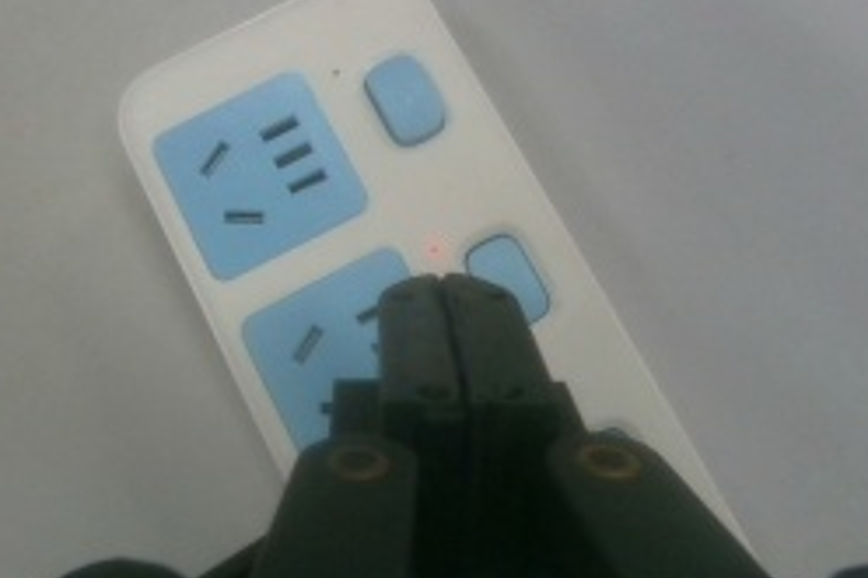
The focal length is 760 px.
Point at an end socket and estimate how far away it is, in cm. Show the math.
Location: (260, 173)
Edges: (182, 214), (335, 135)
Apparent size = sqrt((335 - 182)^2 + (214 - 135)^2) = 172 px
Real size ≈ 3.4 cm
Distance from the camera = focal length * real size / apparent size = 760 * 3.4 / 172 = 15.0 cm
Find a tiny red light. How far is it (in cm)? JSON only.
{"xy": [435, 246], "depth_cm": 14.9}
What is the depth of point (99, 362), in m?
0.177
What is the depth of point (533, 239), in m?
0.149
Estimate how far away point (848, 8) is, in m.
0.187
